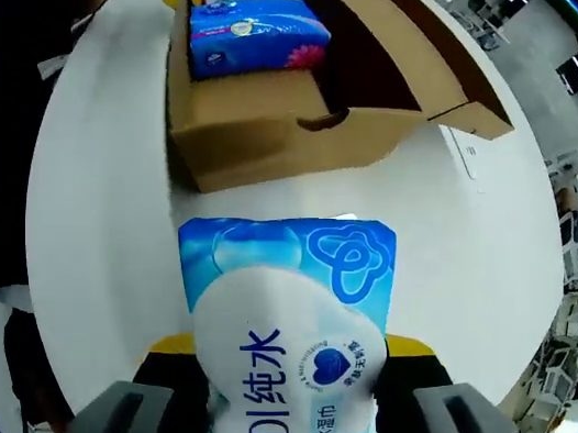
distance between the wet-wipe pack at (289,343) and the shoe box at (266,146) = 103 millimetres
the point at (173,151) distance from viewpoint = 187 millimetres
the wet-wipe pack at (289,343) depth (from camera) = 68 millimetres
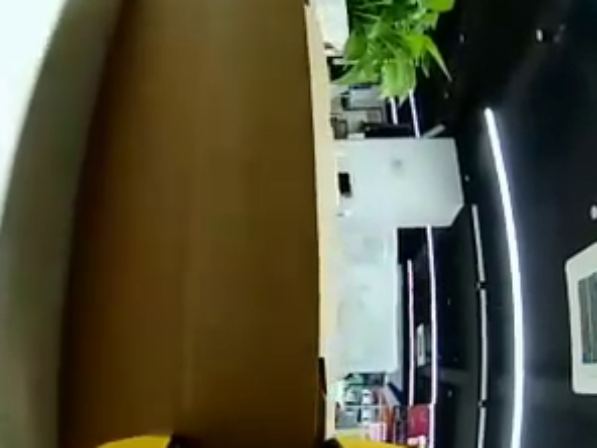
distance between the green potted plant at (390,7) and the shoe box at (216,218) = 736 millimetres
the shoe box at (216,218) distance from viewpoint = 125 millimetres
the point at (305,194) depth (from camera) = 122 millimetres
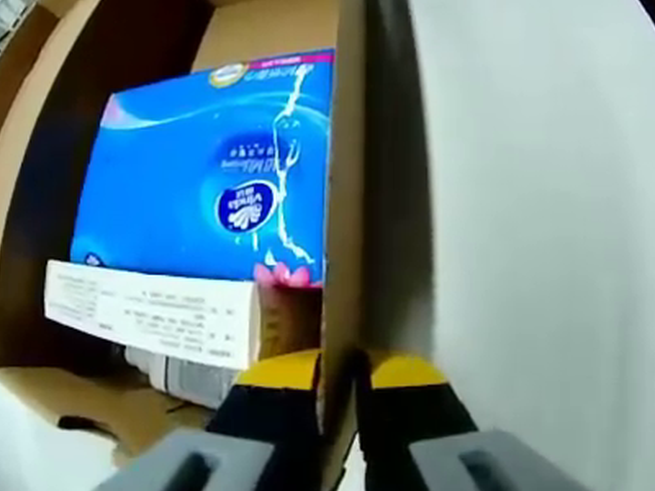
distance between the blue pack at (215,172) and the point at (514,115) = 158 millimetres
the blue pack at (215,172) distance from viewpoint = 120 millimetres
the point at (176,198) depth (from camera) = 123 millimetres
